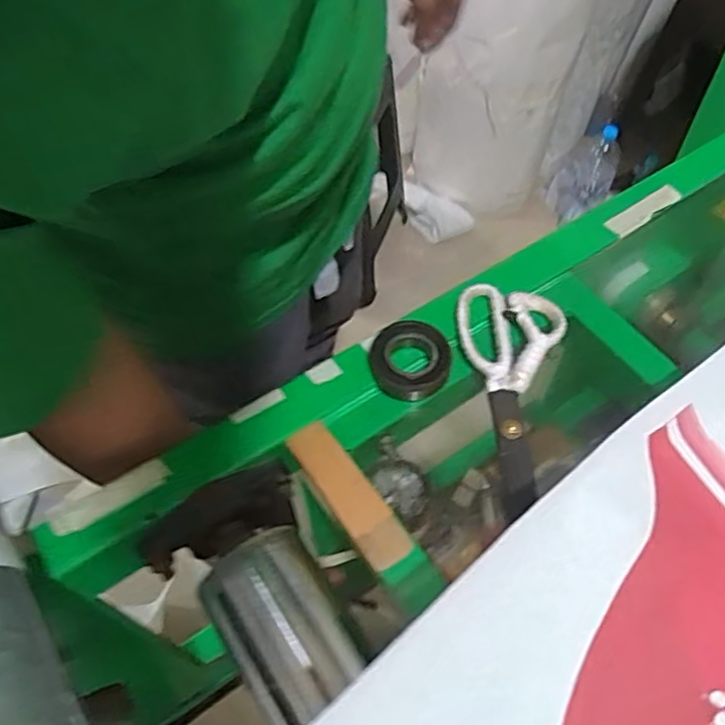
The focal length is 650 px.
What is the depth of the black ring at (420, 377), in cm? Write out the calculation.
Endpoints: (367, 360), (452, 360)
True span ≈ 6.3 cm
Span in the image = 452 - 367 = 85 px
Distance = focal length · true span / span in the image = 650 · 6.3 / 85 = 48.2 cm
